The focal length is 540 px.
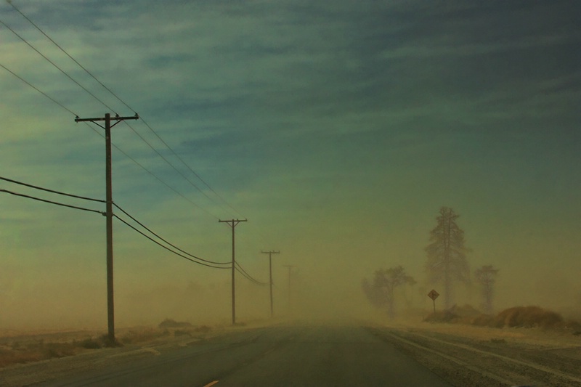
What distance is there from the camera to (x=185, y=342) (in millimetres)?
32281

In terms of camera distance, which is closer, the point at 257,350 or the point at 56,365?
the point at 56,365

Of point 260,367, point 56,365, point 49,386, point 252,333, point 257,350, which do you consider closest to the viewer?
point 49,386

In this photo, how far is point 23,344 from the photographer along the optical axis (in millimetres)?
35000

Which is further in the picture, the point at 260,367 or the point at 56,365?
the point at 56,365

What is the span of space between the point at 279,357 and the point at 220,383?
6.85 meters

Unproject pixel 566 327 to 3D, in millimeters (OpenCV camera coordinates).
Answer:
(16771, 8110, 32938)

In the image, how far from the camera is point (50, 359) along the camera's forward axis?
22688 millimetres

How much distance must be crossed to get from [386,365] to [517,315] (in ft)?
95.2

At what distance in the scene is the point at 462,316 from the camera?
62.8 metres

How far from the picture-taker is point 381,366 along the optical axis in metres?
16.3

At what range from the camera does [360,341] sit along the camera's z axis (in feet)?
92.8

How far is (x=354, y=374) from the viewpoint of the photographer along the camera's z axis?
1453cm

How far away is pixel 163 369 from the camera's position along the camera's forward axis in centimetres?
1653

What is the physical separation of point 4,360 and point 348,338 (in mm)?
17788

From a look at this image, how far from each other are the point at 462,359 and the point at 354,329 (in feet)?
94.8

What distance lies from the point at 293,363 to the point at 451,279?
67.1m

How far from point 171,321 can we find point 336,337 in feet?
171

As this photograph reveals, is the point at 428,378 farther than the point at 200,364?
No

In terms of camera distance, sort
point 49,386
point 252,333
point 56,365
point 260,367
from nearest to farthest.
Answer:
1. point 49,386
2. point 260,367
3. point 56,365
4. point 252,333

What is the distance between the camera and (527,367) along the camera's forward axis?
15.7 metres

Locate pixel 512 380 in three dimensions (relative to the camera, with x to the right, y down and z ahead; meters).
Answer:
(5.30, 4.47, 12.95)

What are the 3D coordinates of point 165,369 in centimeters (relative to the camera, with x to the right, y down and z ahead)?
(-375, 529, 1627)
